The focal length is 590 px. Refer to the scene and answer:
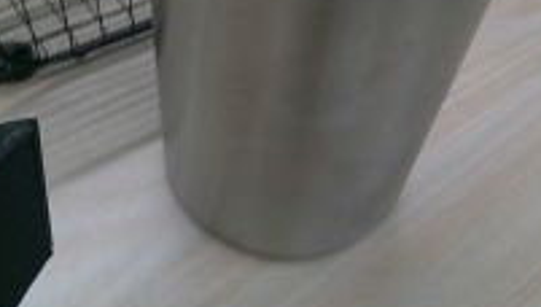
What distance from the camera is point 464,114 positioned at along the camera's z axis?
9.18 inches

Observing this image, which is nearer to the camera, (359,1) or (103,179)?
(359,1)

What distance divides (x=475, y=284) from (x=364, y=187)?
54mm

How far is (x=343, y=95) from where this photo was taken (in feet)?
0.452

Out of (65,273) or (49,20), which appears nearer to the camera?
(65,273)

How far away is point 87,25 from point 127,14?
0.018 metres

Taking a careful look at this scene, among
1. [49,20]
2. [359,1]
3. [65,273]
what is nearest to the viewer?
[359,1]

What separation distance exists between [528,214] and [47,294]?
0.532 feet

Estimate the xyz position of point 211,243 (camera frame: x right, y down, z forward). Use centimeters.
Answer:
(-1.9, 2.9, 19.2)

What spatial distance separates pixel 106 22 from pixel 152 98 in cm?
4.7

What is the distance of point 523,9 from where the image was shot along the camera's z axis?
276 mm

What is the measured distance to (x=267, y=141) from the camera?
0.498ft

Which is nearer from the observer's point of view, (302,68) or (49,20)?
(302,68)

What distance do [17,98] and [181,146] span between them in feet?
0.274

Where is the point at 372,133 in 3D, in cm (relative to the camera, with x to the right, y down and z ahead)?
(2.7, -0.5, 15.1)

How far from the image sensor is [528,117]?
23.5 cm

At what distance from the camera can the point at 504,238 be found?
0.201 metres

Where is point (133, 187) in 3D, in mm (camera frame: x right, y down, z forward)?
(-47, 11, 202)

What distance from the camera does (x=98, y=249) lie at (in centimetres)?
18.8

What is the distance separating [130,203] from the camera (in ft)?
0.649

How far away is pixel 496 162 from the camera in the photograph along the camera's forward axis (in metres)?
0.220

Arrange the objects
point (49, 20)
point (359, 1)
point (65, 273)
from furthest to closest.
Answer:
point (49, 20) → point (65, 273) → point (359, 1)

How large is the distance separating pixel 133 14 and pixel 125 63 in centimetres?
2.8
